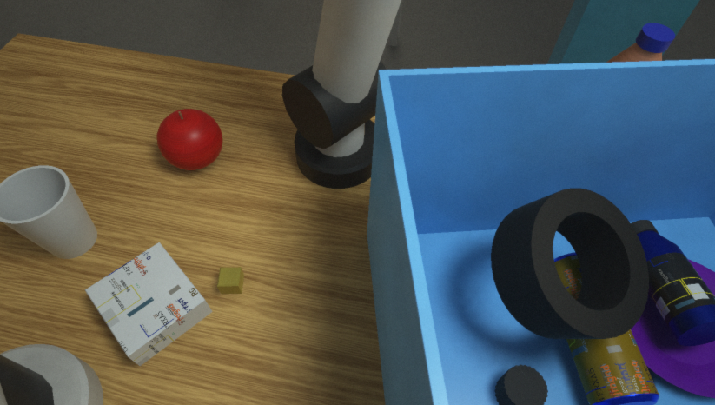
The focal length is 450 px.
1. How far is the cup at (x=35, y=198) from where the picture was taken? Use millimeters.
455 mm.
2. Under 1000 mm from the camera, the block at (x=230, y=280)? (yes/no)
Yes.
3. need distance the block at (x=230, y=280) to the bottle at (x=680, y=290)
Use millimeters.
411 mm.
